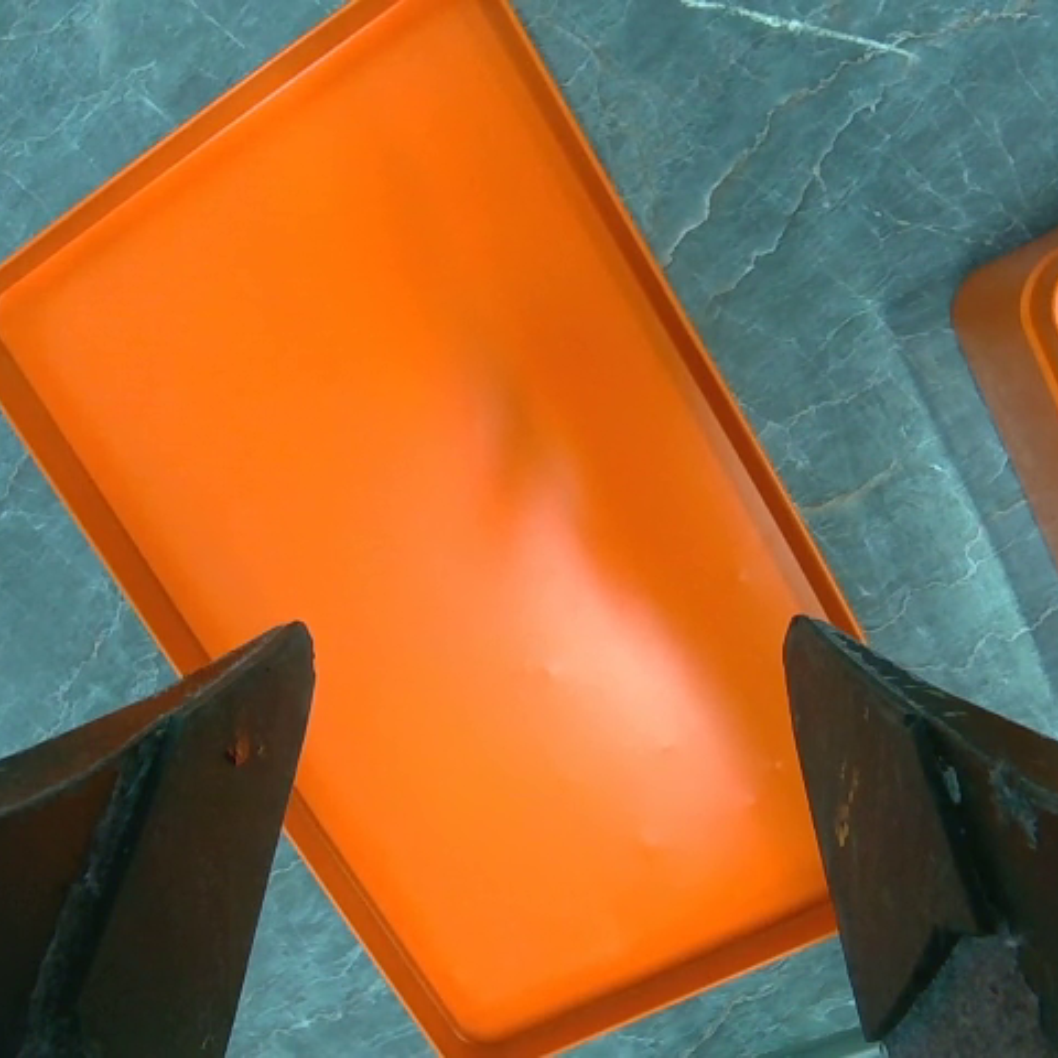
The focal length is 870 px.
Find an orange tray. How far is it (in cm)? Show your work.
Position in the image: (355, 369)
Endpoints: (197, 120), (758, 962)
Apparent size = √((758 - 197)² + (962 - 120)²) = 1012 px
True size ≈ 33.0 cm
Depth = focal length · true size / apparent size = 870 · 33.0 / 1012 = 28.4 cm
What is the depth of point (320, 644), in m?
0.295
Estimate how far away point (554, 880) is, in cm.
30.4
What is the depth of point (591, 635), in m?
0.285
